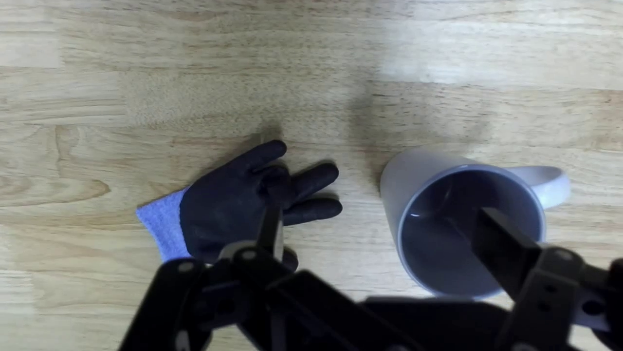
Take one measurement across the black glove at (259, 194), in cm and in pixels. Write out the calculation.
Actual span: about 15.6 cm
Opposite edges: (180, 225), (335, 166)
Span in the image = sqrt((335 - 180)^2 + (225 - 166)^2) = 166 px
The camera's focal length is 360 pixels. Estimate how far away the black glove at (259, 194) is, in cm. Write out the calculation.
Distance from the camera = focal length * actual span / span in the image = 360 * 15.6 / 166 = 33.8 cm
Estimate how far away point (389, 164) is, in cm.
31.9
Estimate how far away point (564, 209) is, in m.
0.330
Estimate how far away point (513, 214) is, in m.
0.225
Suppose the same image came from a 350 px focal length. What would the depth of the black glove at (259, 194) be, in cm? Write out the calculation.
Distance from the camera = focal length * actual span / span in the image = 350 * 15.6 / 166 = 32.9 cm
